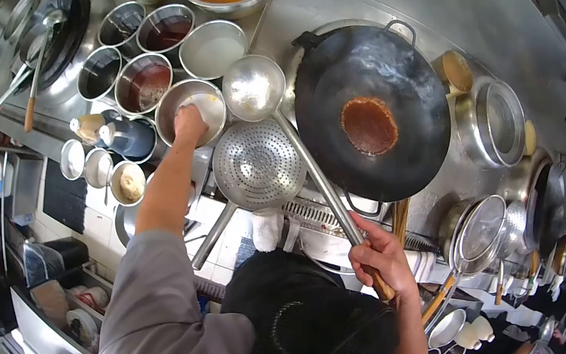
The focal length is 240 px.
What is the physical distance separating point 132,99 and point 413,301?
2.658ft

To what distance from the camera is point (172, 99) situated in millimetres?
553

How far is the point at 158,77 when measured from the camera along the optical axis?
1.840 ft

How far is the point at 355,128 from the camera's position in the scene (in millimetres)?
634

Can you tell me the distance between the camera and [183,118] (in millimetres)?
514

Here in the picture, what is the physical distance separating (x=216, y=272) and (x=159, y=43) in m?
1.979

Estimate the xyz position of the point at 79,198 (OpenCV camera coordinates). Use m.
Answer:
(-1.520, 0.164, 1.333)

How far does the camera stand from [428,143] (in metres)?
0.592

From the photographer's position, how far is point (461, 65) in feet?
1.957

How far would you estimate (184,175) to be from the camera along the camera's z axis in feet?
1.314

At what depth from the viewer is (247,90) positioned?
1.607 feet

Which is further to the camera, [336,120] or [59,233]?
[59,233]

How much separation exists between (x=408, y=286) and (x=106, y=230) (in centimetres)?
192.3

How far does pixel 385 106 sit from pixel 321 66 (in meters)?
0.231

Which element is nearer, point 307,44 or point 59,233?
point 307,44

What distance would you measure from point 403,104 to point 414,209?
352 mm

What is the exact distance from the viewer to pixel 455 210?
65.8 centimetres

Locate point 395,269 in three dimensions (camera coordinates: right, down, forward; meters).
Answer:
(0.175, 0.138, 0.321)

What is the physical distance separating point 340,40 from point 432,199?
60.2cm

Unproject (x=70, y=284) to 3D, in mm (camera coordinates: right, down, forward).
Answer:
(-1456, 764, 1059)
